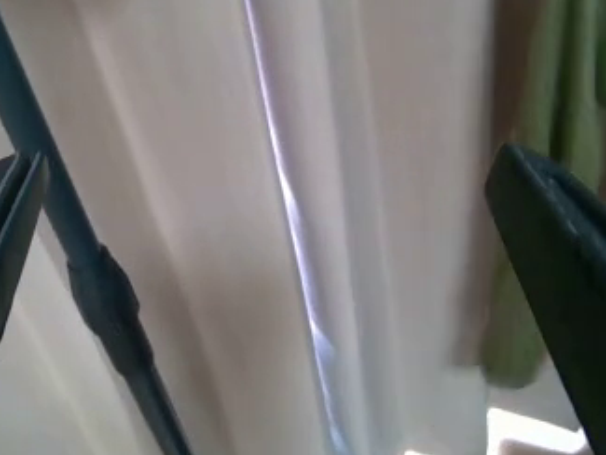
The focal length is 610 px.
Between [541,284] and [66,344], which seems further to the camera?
[66,344]

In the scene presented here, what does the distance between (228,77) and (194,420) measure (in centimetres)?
49.6

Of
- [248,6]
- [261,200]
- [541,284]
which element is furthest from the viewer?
[261,200]

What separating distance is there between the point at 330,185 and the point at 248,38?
0.494 feet

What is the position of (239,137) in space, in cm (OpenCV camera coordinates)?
(-5.3, -7.6, 49.8)

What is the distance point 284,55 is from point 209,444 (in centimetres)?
58.7

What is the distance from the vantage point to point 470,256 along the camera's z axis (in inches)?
27.83

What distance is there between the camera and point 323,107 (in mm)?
473

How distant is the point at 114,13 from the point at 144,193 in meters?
0.184

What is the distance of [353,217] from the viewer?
57.1 cm

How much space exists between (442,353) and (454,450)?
25.5 centimetres

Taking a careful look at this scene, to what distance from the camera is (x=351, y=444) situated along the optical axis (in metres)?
0.848

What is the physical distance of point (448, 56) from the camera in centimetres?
53.7

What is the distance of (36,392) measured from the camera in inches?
25.34

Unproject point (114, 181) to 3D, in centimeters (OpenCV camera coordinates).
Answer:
(-17.3, -4.2, 53.7)

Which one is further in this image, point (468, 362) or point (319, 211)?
point (468, 362)

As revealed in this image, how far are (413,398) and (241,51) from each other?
625 mm

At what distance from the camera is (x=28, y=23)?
41.2cm

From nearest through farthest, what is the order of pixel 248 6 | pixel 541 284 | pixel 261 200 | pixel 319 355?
1. pixel 541 284
2. pixel 248 6
3. pixel 261 200
4. pixel 319 355

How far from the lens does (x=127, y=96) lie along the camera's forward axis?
0.494 m

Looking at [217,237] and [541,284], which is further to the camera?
[217,237]

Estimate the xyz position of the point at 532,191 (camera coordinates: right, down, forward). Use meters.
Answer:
(0.052, -0.009, 0.147)

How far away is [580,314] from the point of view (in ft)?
0.421
